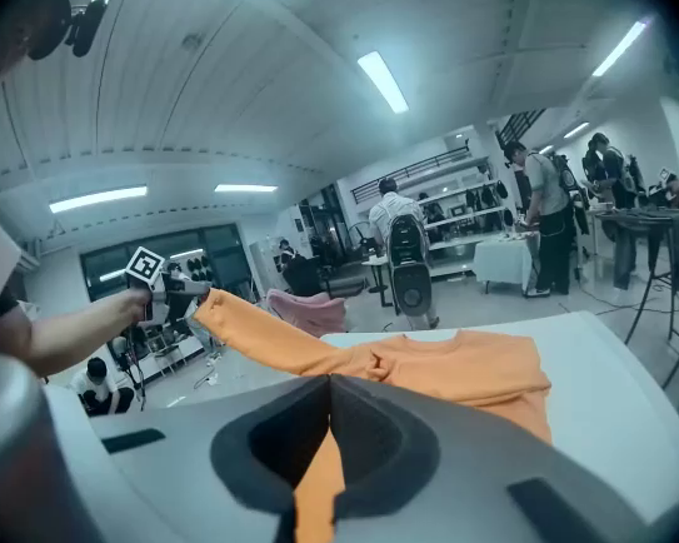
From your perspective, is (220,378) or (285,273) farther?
(285,273)

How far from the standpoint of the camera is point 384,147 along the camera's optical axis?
3.509 metres

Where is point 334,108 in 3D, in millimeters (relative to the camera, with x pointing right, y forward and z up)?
(-41, 2059, 2139)

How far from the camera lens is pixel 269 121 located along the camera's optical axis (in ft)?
6.374

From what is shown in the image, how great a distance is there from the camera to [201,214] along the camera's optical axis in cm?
356.7

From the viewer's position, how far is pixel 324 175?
4.179 metres

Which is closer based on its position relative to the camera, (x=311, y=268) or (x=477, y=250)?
(x=477, y=250)

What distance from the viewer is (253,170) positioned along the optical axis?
2882 mm

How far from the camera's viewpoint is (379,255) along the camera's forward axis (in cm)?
275.6

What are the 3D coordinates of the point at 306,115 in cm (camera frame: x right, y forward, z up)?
(-39.5, 206.1, 203.0)

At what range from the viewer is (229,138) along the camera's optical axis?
1916 millimetres

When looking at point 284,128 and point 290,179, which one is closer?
point 284,128

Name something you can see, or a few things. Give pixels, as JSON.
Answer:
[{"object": "stretched sleeve", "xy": [268, 335]}]

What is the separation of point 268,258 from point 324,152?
2.633 meters

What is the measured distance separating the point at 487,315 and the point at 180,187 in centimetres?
451.2

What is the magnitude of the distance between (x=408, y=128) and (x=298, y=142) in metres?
2.018

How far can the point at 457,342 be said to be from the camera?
0.367 meters

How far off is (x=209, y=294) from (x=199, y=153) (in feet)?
8.801
